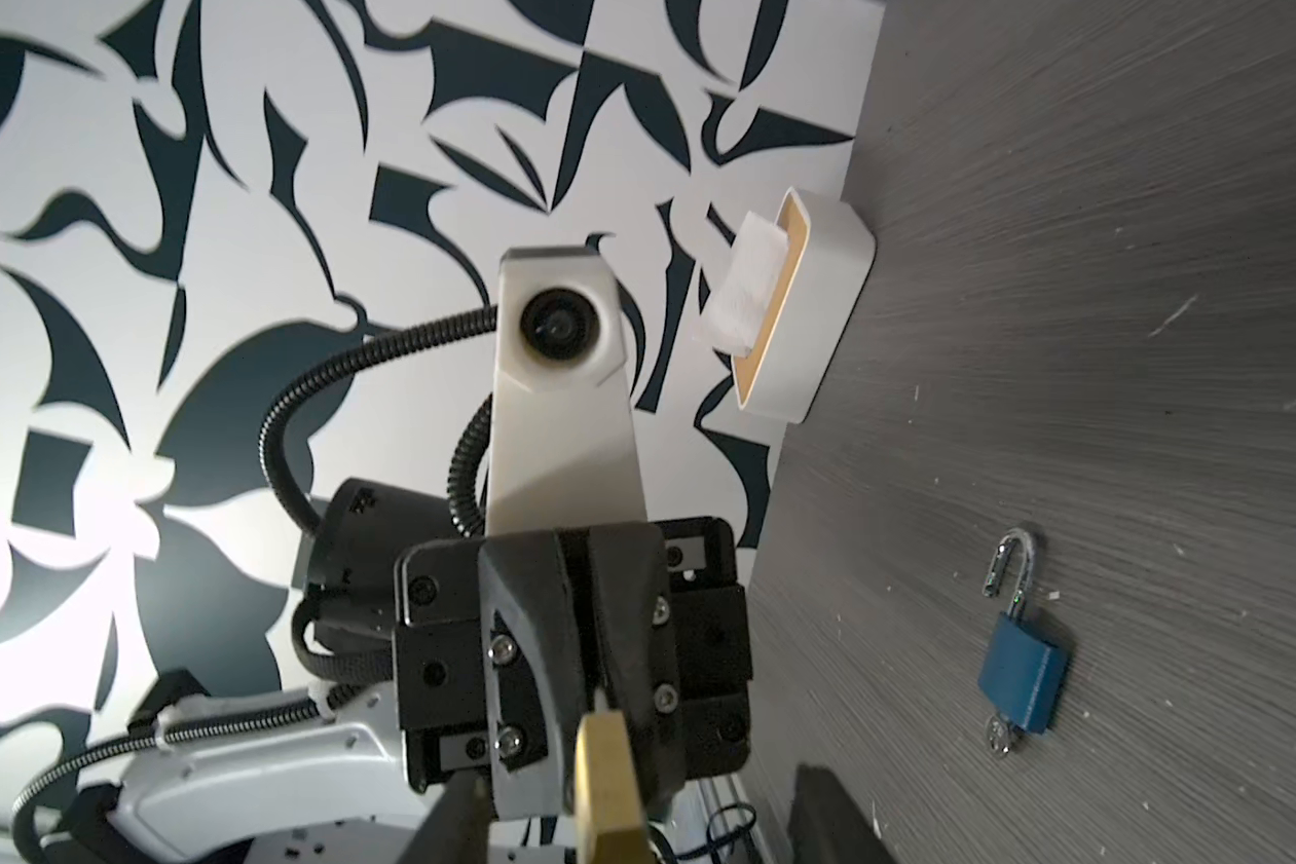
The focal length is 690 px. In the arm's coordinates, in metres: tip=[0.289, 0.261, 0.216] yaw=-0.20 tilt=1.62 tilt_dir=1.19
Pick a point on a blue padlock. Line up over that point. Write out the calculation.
Blue padlock: at (1020, 678)
Where the gripper would land: (635, 805)
Error right in the image ≈ -0.056 m, after correcting for the viewing angle (in raw pixels, the point is right of the landing spot)
Error up in the image ≈ 0.170 m
Image right, in the arm's axes = (cos(yaw), sin(yaw)) = (cos(-0.20), sin(-0.20)) = (0.980, -0.199)
Image up, in the arm's axes = (-sin(yaw), cos(yaw)) = (0.199, 0.980)
Move = error right × image right + error up × image up = -0.056 × (0.980, -0.199) + 0.170 × (0.199, 0.980) = (-0.021, 0.178) m
Goal = tip + move = (0.289, 0.261) + (-0.021, 0.178) = (0.268, 0.439) m
Distance to move = √((-0.021)² + 0.178²) = 0.179 m
Lined up already (within 0.02 m)? 0.179 ≥ 0.02, so no
